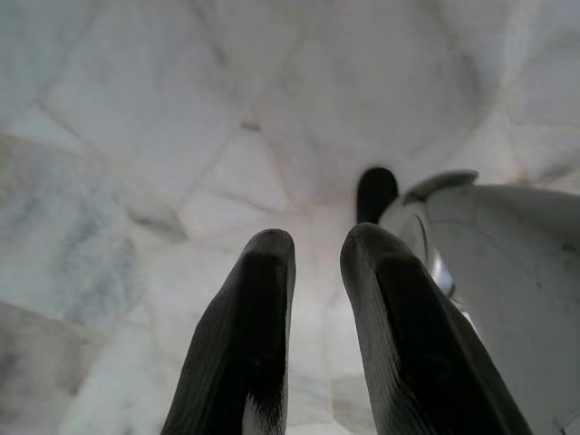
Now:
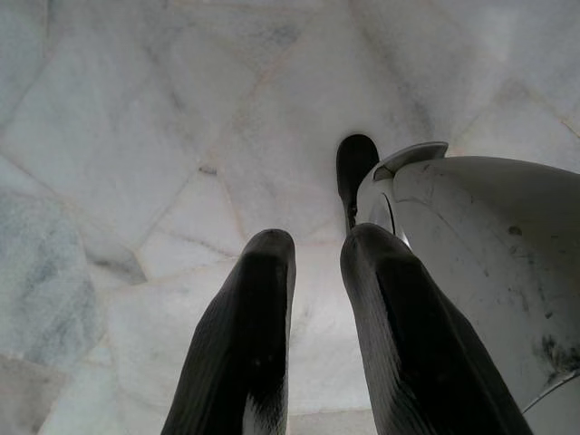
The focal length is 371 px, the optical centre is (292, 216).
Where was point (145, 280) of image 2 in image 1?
[186, 239]
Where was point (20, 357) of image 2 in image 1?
[60, 318]
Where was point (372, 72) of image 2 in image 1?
[418, 24]
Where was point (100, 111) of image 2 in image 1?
[144, 67]
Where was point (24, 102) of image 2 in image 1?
[70, 60]
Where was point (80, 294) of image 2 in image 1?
[120, 253]
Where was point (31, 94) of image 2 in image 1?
[77, 52]
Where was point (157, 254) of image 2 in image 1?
[198, 212]
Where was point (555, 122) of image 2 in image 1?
out of view
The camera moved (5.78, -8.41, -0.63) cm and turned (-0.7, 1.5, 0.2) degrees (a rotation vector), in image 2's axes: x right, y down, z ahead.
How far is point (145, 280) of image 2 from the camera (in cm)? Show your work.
In image 1: (186, 239)
Lens distortion: small
Without the rotation = (186, 239) rotated by (0.7, -1.5, -0.2) degrees = (176, 235)
Parallax in y = 235 - 280 = -45 px
Pixels from centre = 235 - 216 = 19 px
Depth = (focal length * move down - pixels from centre * move ahead) / parallax = (371 * (-8.41) - 19 * (-0.63)) / (-45) = (-3120.11 - (-11.97)) / (-45) = -3108.14 / (-45) = 69.1 cm
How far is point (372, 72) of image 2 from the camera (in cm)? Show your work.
In image 1: (418, 24)
Lens distortion: small
Without the rotation = (418, 24) rotated by (0.7, -1.5, -0.2) degrees = (407, 19)
Parallax in y = 19 - 72 = -53 px
Pixels from centre = 19 - 216 = -197 px
Depth = (focal length * move down - pixels from centre * move ahead) / parallax = (371 * (-8.41) - (-197) * (-0.63)) / (-53) = (-3120.11 - 124.11) / (-53) = -3244.22 / (-53) = 61.2 cm
